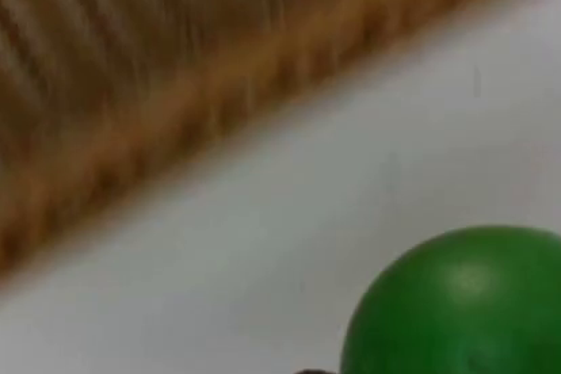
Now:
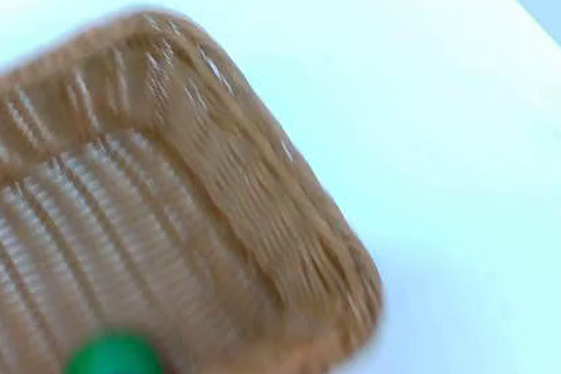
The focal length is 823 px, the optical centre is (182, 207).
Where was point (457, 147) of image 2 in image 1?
out of view
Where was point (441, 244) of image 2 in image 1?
out of view
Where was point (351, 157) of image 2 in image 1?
out of view
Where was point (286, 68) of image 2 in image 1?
out of view
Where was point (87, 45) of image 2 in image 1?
out of view
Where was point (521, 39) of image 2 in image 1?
out of view
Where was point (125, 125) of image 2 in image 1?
out of view
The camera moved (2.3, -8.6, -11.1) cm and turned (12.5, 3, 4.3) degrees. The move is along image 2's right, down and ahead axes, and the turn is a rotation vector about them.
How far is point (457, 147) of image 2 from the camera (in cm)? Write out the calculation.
Same point in image 1: out of view, so can't triangulate
Depth ~ 59.1 cm
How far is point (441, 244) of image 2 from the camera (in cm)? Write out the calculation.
Same point in image 1: out of view, so can't triangulate
Depth ~ 55.6 cm
